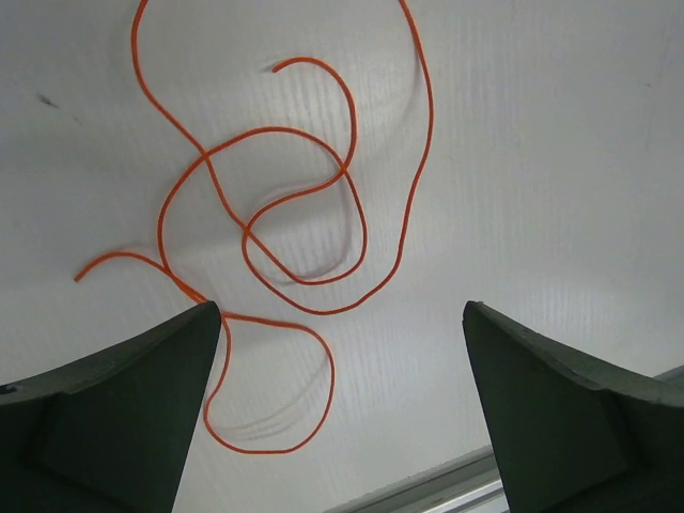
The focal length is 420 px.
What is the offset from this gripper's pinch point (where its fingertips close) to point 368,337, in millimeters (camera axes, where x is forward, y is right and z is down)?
(85, 15, 24)

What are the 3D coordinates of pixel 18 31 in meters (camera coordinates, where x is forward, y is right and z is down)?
(0.146, -0.114, -0.081)

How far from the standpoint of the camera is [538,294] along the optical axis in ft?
0.850

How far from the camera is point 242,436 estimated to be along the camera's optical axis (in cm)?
23.6

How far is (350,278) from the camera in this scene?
21.8cm

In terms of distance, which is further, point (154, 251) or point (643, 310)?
point (643, 310)

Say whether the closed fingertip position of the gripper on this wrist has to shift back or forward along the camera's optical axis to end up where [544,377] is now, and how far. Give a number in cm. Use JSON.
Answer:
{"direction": "back", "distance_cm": 5.9}

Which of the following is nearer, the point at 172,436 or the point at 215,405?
the point at 172,436

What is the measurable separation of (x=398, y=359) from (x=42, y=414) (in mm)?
202

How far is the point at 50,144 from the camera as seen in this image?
16.0cm

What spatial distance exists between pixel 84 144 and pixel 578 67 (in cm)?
23.2

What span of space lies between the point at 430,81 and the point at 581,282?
166mm

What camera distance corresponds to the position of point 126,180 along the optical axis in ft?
0.563

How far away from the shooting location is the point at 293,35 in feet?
0.556

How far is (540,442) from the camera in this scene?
9.2 centimetres

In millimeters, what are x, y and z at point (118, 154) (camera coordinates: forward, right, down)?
(167, -91, -44)

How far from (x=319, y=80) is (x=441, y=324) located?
14.9cm

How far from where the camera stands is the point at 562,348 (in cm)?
9.9

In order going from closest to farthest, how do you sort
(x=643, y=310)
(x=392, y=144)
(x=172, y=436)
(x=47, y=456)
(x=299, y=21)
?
(x=47, y=456), (x=172, y=436), (x=299, y=21), (x=392, y=144), (x=643, y=310)

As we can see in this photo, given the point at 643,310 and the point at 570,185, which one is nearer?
the point at 570,185

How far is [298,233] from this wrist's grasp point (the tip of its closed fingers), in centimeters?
6.4

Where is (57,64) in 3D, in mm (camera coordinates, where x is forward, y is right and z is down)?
(152, -105, -73)

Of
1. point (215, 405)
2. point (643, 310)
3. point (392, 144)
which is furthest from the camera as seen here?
point (643, 310)

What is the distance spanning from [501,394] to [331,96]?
0.449ft

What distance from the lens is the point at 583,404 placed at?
0.076m

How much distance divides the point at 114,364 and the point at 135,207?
0.349 ft

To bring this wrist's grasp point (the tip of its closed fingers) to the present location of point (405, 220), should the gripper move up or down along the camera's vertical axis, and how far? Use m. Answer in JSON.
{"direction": "up", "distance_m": 0.039}
